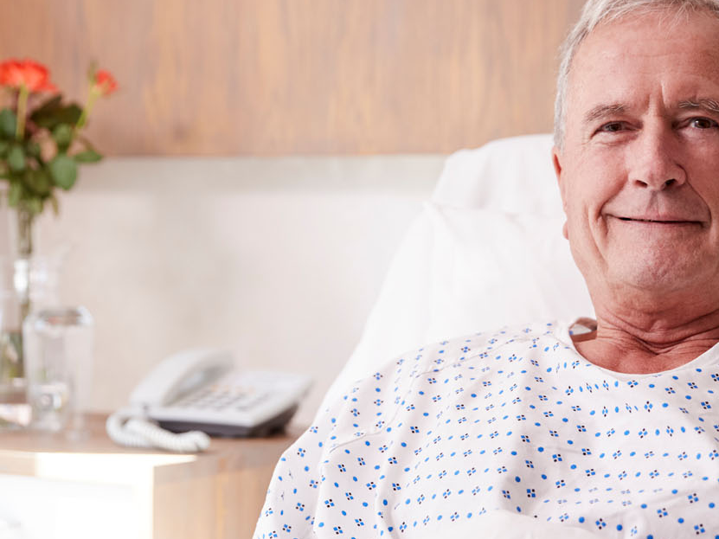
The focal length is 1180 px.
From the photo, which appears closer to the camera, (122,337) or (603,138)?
(603,138)

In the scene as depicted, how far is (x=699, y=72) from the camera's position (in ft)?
3.71

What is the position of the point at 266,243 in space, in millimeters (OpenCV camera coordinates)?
(-158, -44, 2031)

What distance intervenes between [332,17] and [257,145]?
250 millimetres

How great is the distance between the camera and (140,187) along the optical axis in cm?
214

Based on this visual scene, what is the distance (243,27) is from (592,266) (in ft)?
3.28

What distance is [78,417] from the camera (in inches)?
73.3

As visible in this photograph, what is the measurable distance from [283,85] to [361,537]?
3.43 ft

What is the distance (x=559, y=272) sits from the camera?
1.37 m

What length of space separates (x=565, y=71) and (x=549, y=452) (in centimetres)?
43

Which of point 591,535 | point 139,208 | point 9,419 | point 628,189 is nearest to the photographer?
point 591,535

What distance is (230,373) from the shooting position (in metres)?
1.85

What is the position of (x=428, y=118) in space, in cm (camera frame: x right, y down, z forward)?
(11, -24, 188)

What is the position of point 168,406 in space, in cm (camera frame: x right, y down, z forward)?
(-28, 20, 174)

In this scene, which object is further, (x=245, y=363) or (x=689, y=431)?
(x=245, y=363)

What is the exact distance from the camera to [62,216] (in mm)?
2211

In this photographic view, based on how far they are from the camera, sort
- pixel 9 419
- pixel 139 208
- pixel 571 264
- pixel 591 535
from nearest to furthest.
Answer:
pixel 591 535, pixel 571 264, pixel 9 419, pixel 139 208

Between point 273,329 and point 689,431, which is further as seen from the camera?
point 273,329

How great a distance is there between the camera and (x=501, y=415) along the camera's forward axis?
3.65ft

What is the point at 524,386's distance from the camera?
1.13 meters

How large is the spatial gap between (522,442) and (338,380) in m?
0.42

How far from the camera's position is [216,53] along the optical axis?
2.04 m

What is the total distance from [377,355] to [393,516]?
357 millimetres
